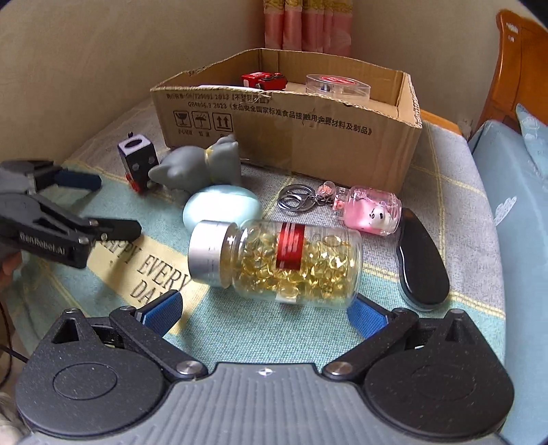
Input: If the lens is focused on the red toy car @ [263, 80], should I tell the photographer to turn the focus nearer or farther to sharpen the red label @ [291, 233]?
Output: Nearer.
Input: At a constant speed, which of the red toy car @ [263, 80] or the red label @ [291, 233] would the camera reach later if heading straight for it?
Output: The red toy car.
